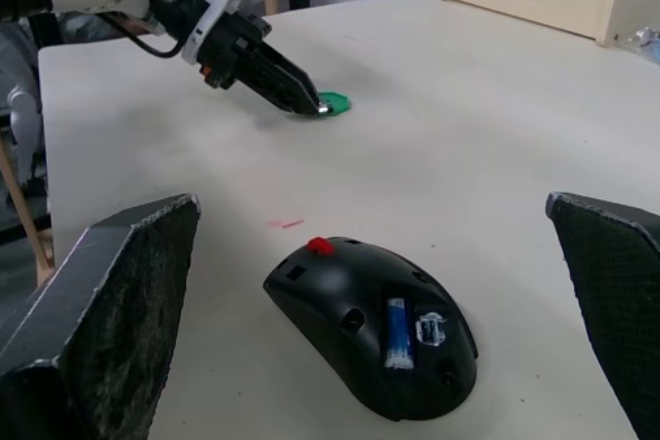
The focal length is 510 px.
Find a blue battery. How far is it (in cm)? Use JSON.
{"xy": [400, 354], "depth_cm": 19.8}
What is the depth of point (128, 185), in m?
0.354
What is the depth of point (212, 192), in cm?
34.5
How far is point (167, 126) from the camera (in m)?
0.427
